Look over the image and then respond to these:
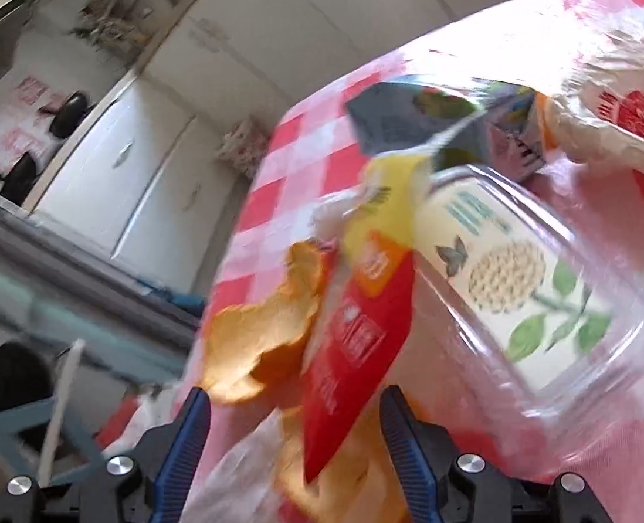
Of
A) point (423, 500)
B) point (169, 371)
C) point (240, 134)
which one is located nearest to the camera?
point (423, 500)

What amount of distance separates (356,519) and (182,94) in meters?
1.630

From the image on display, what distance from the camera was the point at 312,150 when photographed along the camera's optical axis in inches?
13.25

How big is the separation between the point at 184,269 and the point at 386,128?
3.977 ft

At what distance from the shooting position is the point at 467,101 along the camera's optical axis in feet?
0.448

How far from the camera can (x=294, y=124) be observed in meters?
0.408

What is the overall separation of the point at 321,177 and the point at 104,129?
1.239 metres

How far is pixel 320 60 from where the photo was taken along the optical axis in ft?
3.869

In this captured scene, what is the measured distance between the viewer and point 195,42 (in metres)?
1.148

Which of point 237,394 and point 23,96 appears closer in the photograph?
point 237,394

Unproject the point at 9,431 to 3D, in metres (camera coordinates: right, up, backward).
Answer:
(-0.364, -0.185, -0.265)

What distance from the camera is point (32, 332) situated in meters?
0.389

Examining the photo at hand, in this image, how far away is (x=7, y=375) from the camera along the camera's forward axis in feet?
0.975

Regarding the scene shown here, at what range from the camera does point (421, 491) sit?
0.069 metres

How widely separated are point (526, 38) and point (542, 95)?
14.2 centimetres

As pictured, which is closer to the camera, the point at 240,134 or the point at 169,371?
the point at 169,371

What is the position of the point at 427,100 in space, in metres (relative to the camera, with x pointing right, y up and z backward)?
(0.051, 0.079, -0.158)
